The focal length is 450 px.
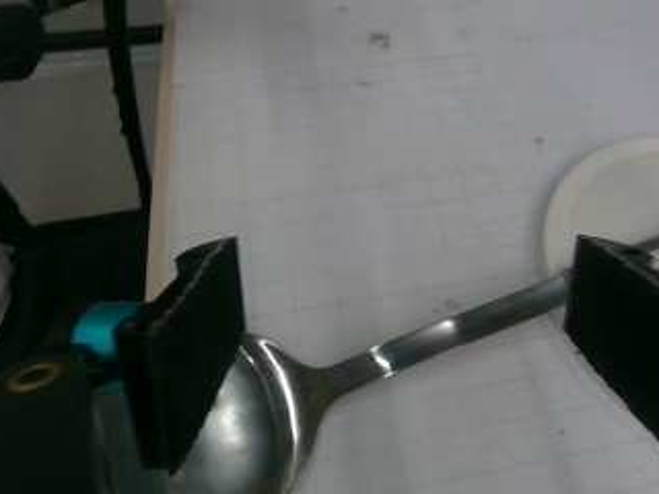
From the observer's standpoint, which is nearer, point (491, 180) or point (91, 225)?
point (491, 180)

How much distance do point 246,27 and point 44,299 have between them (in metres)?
0.28

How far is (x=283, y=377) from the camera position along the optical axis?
0.23m

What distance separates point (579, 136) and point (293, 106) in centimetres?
20.9

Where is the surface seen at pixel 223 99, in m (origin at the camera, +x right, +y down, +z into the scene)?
(-0.079, -0.111, 0.341)

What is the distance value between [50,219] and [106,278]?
85.7cm

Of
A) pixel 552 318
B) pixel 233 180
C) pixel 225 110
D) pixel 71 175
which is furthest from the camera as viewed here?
pixel 71 175

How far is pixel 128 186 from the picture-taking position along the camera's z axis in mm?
1147

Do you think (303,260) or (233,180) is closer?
(303,260)

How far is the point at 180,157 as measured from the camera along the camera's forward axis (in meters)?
0.32

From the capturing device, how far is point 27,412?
55 millimetres

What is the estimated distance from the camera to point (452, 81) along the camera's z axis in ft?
1.12

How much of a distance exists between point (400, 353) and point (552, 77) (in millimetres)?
260

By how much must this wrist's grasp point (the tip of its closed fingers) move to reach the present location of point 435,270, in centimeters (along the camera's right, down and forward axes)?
(4.7, 0.8, 15.0)

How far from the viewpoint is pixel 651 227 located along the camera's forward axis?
0.26 m

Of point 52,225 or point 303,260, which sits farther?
point 52,225

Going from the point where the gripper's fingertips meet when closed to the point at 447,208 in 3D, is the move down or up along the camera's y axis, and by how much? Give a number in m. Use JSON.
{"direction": "up", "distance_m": 0.031}

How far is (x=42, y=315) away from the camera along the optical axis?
0.38 m

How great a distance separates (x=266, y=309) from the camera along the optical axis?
25.5 centimetres

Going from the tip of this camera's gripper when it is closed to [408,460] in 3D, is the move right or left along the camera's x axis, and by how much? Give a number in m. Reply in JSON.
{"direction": "right", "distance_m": 0.022}

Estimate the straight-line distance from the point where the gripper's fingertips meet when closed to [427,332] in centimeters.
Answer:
12.8

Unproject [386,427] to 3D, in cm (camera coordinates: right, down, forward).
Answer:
(2.8, 9.0, 22.1)

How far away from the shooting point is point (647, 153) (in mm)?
284

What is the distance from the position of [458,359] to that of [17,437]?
21.4 centimetres

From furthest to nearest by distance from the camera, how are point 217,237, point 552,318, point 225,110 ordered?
1. point 225,110
2. point 217,237
3. point 552,318

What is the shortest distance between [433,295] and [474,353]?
39 millimetres

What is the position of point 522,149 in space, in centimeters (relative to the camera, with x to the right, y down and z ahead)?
(13.5, -6.9, 30.5)
